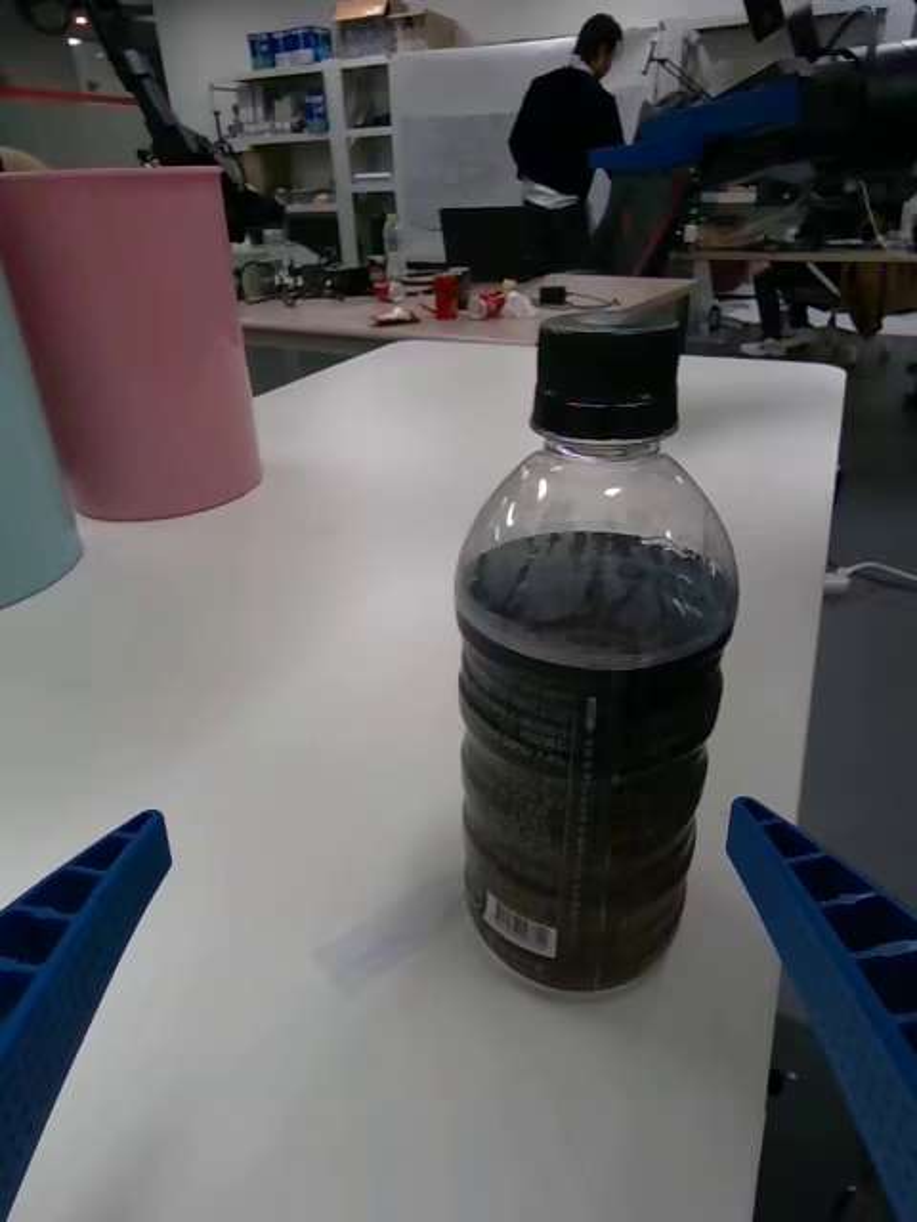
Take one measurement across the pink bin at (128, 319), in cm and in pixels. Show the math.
Actual span ≈ 21.8 cm
Opposite edges: (103, 171), (152, 515)
Span in the image = √((152 − 103)² + (515 − 171)²) = 347 px
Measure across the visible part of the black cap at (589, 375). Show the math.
Actual span ≈ 2.8 cm
Opposite edges: (539, 373), (675, 380)
Span in the image = √((675 − 539)² + (380 − 373)²) = 136 px
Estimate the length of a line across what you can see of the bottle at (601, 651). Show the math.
Actual span ≈ 6.0 cm
Opposite edges: (463, 651), (723, 651)
Span in the image = 723 − 463 = 260 px
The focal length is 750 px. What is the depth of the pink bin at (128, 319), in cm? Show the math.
Depth = focal length × actual span ÷ span in the image = 750 × 21.8 ÷ 347 = 47.1 cm
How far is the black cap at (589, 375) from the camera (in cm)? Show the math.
Depth = focal length × actual span ÷ span in the image = 750 × 2.8 ÷ 136 = 15.4 cm
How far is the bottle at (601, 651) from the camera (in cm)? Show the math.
Depth = focal length × actual span ÷ span in the image = 750 × 6.0 ÷ 260 = 17.3 cm
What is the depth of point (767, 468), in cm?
58.7
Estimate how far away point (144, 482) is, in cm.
53.3
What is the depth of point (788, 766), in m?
0.302
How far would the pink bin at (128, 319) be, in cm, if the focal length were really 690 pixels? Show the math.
Depth = focal length × actual span ÷ span in the image = 690 × 21.8 ÷ 347 = 43.3 cm
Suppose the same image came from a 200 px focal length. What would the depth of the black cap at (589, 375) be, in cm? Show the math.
Depth = focal length × actual span ÷ span in the image = 200 × 2.8 ÷ 136 = 4.1 cm
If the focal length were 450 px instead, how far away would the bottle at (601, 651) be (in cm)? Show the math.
Depth = focal length × actual span ÷ span in the image = 450 × 6.0 ÷ 260 = 10.4 cm
